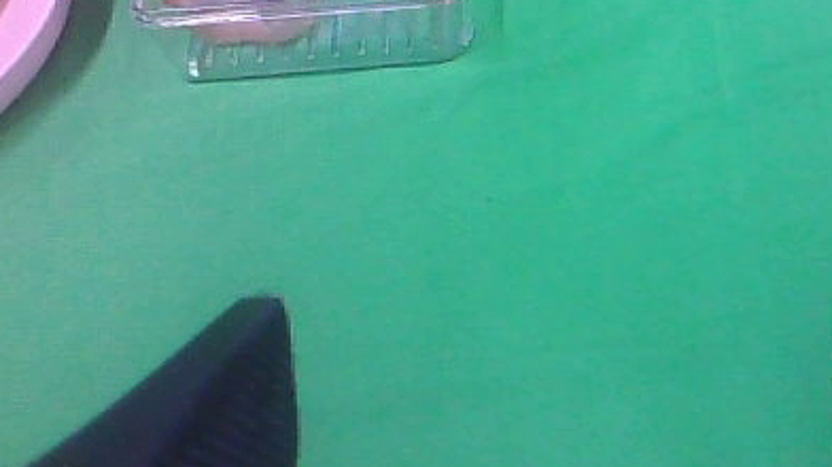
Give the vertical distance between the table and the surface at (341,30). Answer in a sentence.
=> The surface at (341,30) is 2.2cm above the table.
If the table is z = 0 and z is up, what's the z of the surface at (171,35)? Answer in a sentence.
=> Measured up from the table, the surface at (171,35) is at 2.5cm.
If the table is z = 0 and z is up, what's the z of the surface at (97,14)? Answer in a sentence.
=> Relative to the table, the height of the surface at (97,14) is 0.0cm.
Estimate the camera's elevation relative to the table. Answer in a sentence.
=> The lens's height over the table is 35.1cm.
